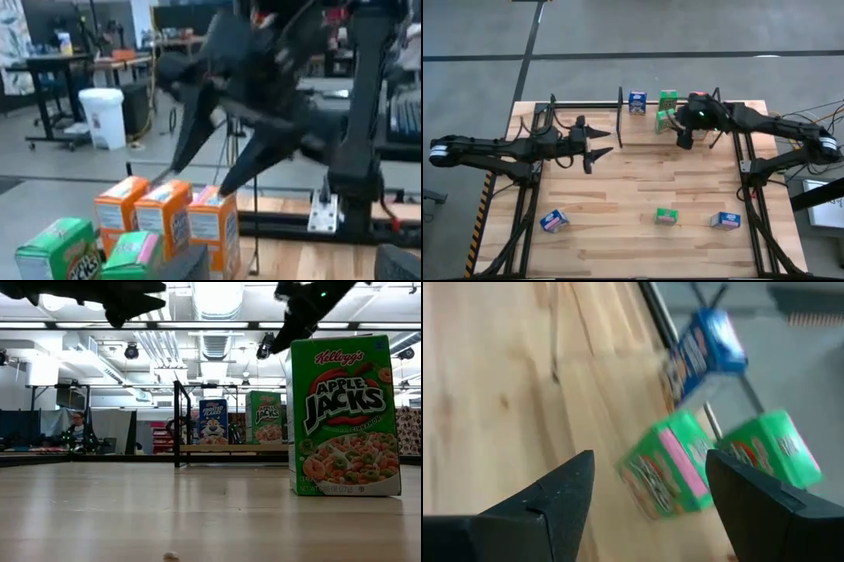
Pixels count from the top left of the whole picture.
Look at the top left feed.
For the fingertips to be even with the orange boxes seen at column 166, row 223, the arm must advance 341 mm.
